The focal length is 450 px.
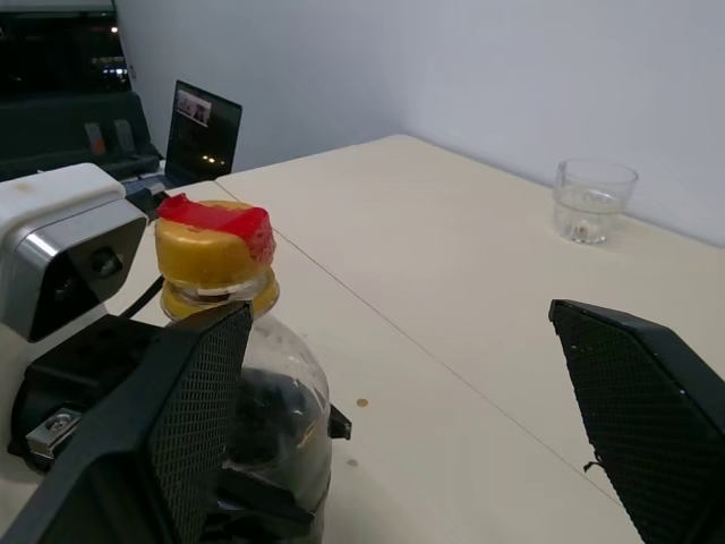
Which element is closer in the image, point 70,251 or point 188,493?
point 188,493

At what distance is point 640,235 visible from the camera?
537 mm

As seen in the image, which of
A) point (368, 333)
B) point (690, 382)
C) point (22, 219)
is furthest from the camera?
point (368, 333)

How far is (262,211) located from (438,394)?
0.837 ft

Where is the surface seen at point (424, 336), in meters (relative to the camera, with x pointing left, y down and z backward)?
(-0.058, 0.055, -0.391)

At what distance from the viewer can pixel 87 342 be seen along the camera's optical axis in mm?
154

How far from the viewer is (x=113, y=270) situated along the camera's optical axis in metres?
0.149

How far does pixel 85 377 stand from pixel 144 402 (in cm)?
9.9

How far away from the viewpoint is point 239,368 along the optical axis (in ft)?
0.311

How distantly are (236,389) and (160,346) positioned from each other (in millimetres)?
24

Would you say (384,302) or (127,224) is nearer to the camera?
(127,224)

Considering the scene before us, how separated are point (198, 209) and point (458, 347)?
11.80 inches

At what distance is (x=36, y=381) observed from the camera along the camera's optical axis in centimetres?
14.1

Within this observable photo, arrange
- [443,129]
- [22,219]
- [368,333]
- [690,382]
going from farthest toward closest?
[443,129]
[368,333]
[22,219]
[690,382]

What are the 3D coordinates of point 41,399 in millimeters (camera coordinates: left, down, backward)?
(101, 40, -140)

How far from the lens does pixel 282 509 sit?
0.139 meters

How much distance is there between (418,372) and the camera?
1.164ft

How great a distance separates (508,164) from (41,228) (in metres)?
0.665

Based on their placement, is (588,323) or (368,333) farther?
(368,333)

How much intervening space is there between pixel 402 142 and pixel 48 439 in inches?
31.06

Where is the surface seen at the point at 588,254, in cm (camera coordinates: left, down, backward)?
(-26.2, -2.1, -50.6)

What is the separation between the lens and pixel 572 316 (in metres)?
0.093

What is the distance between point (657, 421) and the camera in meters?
0.067
